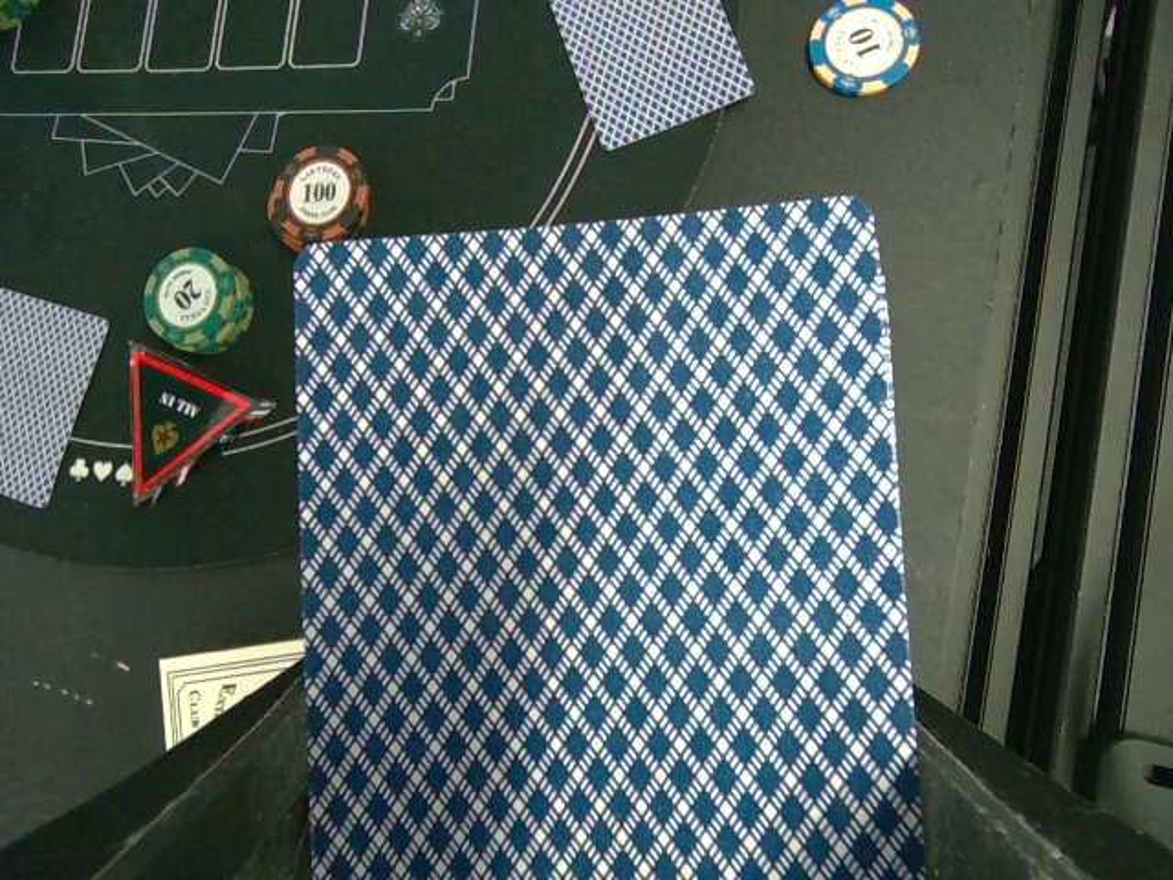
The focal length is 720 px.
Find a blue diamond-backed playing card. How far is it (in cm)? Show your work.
Pixel: (605, 569)
Edges: (303, 557), (899, 537)
Size in the image = √((899 − 303)² + (557 − 537)²) = 596 px
Actual size ≈ 6.1 cm
Distance = focal length × actual size ÷ size in the image = 720 × 6.1 ÷ 596 = 7.4 cm
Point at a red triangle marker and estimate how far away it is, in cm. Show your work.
Pixel: (186, 413)
Edges: (133, 424), (252, 422)
Size in the image = √((252 − 133)² + (424 − 422)²) = 119 px
Actual size ≈ 4.9 cm
Distance = focal length × actual size ÷ size in the image = 720 × 4.9 ÷ 119 = 29.6 cm
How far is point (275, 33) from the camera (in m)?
0.312
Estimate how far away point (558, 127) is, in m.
0.286
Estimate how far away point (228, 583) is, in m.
0.289
